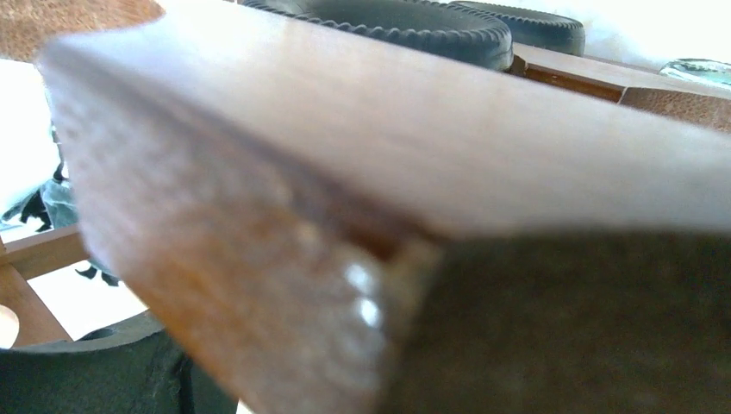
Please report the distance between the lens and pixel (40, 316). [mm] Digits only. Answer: 238
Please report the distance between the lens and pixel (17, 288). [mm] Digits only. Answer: 251
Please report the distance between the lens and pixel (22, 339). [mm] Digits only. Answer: 224
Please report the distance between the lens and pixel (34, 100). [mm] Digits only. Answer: 580
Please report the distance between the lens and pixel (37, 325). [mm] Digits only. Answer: 233
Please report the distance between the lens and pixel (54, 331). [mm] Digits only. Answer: 231
